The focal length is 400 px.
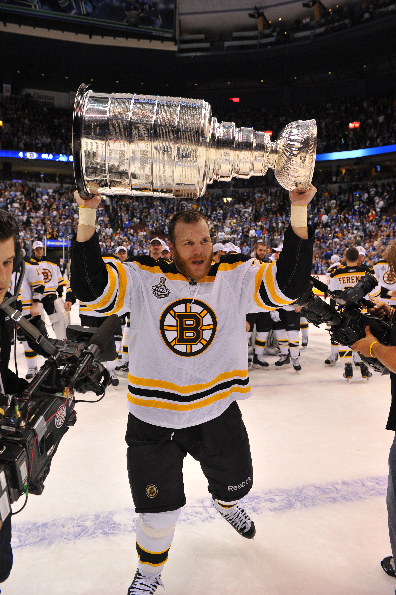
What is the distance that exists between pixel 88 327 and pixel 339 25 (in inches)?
990

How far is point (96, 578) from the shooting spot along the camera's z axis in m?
2.05

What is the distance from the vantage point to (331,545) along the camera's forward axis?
91.5 inches

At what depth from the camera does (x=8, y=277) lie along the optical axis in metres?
1.29

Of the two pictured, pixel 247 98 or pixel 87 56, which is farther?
pixel 247 98

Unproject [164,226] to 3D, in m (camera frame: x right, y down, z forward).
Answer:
(-1.95, -4.15, 23.09)

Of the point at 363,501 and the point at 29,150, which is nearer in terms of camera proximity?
the point at 363,501

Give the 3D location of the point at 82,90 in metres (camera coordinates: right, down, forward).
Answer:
(-0.41, -0.74, 1.42)

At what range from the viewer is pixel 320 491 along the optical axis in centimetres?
289

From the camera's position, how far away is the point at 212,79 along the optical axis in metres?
27.0

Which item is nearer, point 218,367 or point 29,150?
point 218,367

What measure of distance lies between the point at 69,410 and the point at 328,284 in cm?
631

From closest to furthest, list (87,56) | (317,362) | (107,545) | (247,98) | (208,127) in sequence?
1. (208,127)
2. (107,545)
3. (317,362)
4. (87,56)
5. (247,98)

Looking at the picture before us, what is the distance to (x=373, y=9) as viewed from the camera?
19703 millimetres

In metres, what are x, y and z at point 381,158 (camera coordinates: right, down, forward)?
(11.66, -8.84, 25.14)

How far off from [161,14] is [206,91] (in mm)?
7378

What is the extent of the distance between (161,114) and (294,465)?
9.48 feet

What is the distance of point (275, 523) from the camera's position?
2531mm

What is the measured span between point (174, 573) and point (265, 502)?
89 cm

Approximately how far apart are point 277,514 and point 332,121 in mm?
28087

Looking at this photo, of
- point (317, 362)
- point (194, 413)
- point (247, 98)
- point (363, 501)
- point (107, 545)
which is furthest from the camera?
point (247, 98)

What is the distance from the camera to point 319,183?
25875 mm

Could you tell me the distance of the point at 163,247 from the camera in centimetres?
632
